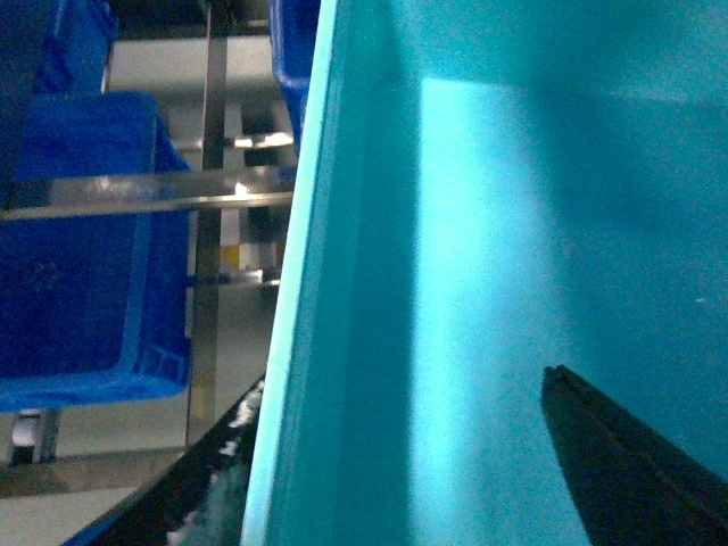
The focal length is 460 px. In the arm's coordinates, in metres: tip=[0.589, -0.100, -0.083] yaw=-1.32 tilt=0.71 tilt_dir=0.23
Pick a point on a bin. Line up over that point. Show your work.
Bin: at (512, 198)
Going straight down, the gripper lands at: (390, 376)
Gap right in the image ≈ 0.057 m
Gap up in the image ≈ 0.076 m
Image right, in the arm's axes = (cos(yaw), sin(yaw)) = (cos(-1.32), sin(-1.32)) = (0.248, -0.969)
Image up, in the arm's axes = (-sin(yaw), cos(yaw)) = (0.969, 0.248)
Move = gap right · image right + gap up · image up = 0.057 · (0.248, -0.969) + 0.076 · (0.969, 0.248) = (0.088, -0.036) m
New position = tip + move = (0.589, -0.100) + (0.088, -0.036) = (0.677, -0.136) m
Length of the move = √(0.088² + (-0.036)²) = 0.095 m
Lined up before the move (within 0.02 m)? 0.095 ≥ 0.02, so no
